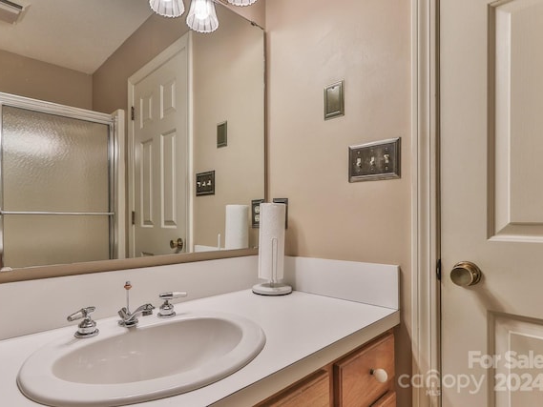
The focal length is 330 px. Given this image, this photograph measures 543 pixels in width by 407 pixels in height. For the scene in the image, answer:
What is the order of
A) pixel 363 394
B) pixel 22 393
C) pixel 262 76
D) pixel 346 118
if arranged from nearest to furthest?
pixel 22 393
pixel 363 394
pixel 346 118
pixel 262 76

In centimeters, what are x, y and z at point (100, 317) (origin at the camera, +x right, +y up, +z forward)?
(-47, -32, 90)

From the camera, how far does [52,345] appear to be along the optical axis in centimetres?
69

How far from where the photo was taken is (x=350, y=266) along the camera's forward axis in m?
1.10

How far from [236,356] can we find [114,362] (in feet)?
1.10

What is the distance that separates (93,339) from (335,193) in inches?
32.6

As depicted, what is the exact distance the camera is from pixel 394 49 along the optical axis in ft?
3.33

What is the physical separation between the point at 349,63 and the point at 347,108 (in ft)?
0.49

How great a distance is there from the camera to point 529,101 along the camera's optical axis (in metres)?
0.81

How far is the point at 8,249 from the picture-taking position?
784mm

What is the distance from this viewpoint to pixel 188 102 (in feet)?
3.89

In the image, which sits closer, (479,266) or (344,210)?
(479,266)

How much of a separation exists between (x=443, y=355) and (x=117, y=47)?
4.30 feet

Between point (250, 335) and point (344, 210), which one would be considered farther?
point (344, 210)

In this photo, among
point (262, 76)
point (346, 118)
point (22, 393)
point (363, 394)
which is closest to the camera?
point (22, 393)

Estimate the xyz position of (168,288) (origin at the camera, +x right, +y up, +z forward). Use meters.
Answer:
(-0.33, -0.27, 1.04)

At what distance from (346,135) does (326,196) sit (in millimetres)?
221

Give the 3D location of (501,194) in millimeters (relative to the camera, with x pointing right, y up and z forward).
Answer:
(579, 22, 850)

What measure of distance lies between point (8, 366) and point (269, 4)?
1.49m

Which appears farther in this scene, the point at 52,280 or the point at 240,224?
the point at 240,224

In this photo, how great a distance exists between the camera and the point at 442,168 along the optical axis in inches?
36.6

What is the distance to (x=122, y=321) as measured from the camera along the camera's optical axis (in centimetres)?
84

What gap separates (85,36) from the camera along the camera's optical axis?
93cm
